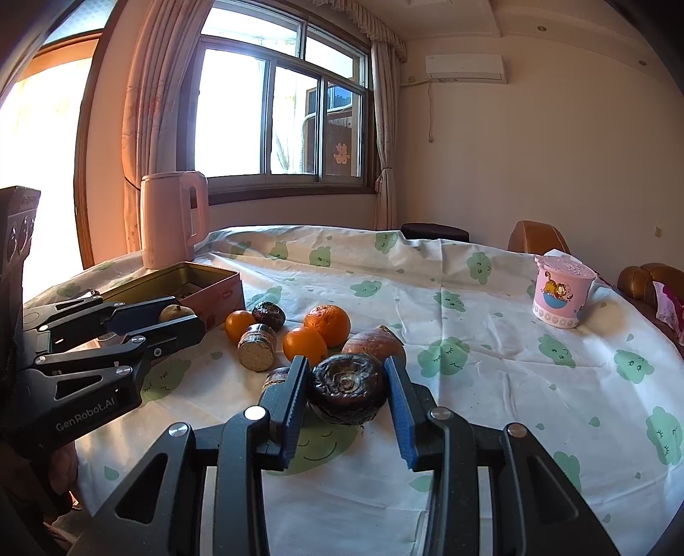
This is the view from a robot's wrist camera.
I need to know which of the spot at pixel 181,341 and the dark wrinkly fruit near 347,387 is farther from the camera.

The spot at pixel 181,341 lies farther out.

What's the z-distance of the spot at pixel 286,203 from the camera?

It's about 1.615 meters away.

Between the dark wrinkly fruit near 347,387 and the spot at pixel 489,243, what's the distance?

Straight line: 2.511 meters.

Between the spot at pixel 418,469 and the spot at pixel 438,199, which is at greater depth?

The farther one is the spot at pixel 438,199.

